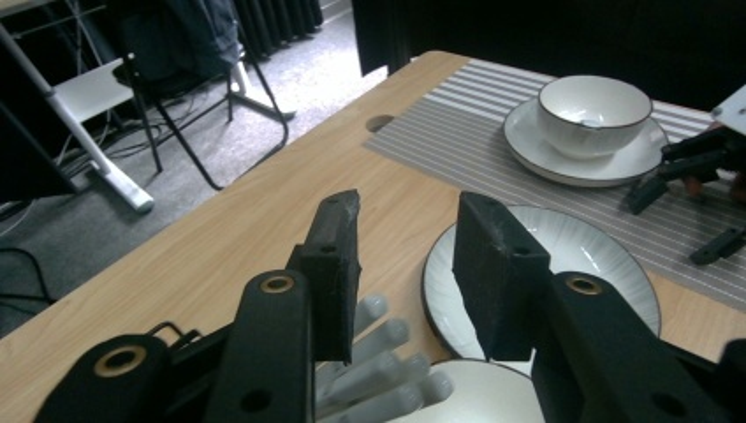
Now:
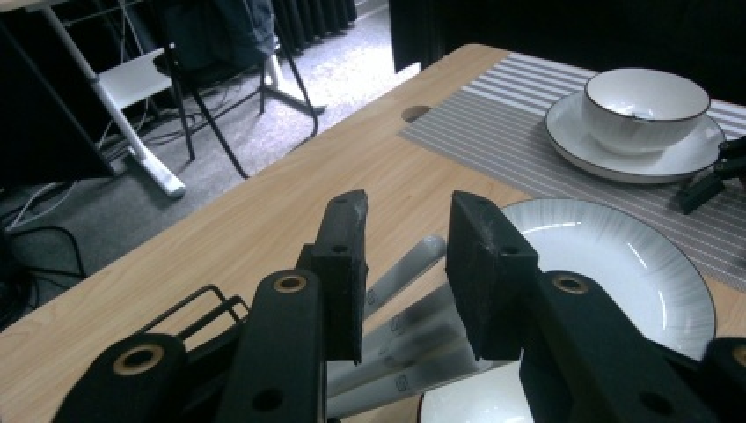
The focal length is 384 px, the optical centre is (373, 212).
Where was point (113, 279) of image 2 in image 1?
[74, 309]
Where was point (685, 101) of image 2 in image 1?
[630, 107]
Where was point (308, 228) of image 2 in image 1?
[275, 245]
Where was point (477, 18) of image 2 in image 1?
[441, 21]
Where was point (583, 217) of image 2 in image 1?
[539, 224]
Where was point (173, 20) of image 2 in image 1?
[131, 30]
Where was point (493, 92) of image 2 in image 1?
[454, 99]
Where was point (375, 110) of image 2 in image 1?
[340, 121]
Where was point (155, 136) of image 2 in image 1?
[119, 148]
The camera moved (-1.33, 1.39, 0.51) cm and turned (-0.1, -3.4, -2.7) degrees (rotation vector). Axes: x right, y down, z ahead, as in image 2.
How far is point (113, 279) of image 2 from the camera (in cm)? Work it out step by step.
Match in image 1: (74, 309)
Lens distortion: small
With the camera's turn undone = (74, 309) rotated by (0.1, 3.4, 2.7) degrees = (105, 291)
Parallax in y = 291 - 279 = 12 px
Pixels from centre = 291 - 212 = 79 px
Depth = (focal length · move down - pixels from centre · move ahead) / parallax = (384 · 1.39 - 79 · 0.51) / 12 = (533.76 - 40.29) / 12 = 493.47 / 12 = 41.1 cm
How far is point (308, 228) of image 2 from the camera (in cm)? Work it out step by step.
Match in image 1: (275, 245)
Lens distortion: small
With the camera's turn undone = (275, 245) rotated by (0.1, 3.4, 2.7) degrees = (298, 240)
Parallax in y = 240 - 228 = 12 px
Pixels from centre = 240 - 212 = 28 px
Depth = (focal length · move down - pixels from centre · move ahead) / parallax = (384 · 1.39 - 28 · 0.51) / 12 = (533.76 - 14.28) / 12 = 519.48 / 12 = 43.3 cm
